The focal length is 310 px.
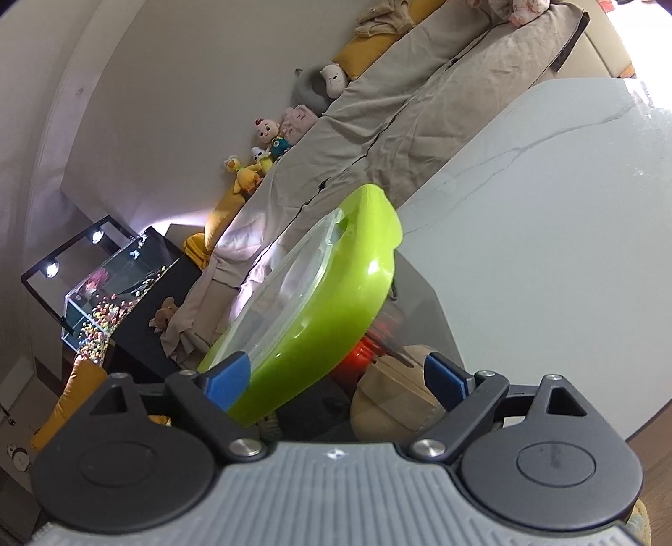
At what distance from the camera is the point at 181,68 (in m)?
1.462

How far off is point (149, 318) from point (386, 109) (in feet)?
5.591

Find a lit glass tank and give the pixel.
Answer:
(105, 294)

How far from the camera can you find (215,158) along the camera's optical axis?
70.52 inches

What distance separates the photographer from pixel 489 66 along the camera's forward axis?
0.744m

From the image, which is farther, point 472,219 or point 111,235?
point 111,235

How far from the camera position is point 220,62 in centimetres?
145.5

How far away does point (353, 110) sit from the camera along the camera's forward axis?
138.5cm

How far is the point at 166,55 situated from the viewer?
4.610 feet

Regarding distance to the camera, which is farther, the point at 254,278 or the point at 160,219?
the point at 160,219

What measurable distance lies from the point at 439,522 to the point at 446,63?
1.650 metres

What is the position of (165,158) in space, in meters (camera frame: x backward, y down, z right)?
(-1.790, -0.891, -1.192)

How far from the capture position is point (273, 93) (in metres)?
1.565

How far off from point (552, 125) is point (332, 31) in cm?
161.7

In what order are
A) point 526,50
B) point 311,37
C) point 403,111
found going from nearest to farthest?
point 526,50, point 403,111, point 311,37

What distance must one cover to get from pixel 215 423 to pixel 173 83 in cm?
225.4

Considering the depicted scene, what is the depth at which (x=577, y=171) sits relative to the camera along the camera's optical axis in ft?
0.820

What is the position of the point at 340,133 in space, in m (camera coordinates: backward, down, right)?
(-1.471, -0.790, 0.013)
